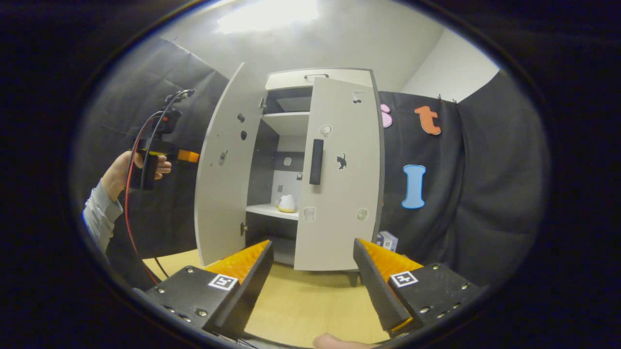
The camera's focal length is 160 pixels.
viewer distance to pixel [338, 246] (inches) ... 17.1
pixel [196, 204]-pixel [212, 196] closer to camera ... pixel [196, 204]
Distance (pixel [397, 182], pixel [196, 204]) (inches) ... 40.1
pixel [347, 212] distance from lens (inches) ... 17.8
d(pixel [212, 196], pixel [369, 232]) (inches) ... 19.5
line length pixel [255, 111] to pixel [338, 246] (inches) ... 26.0
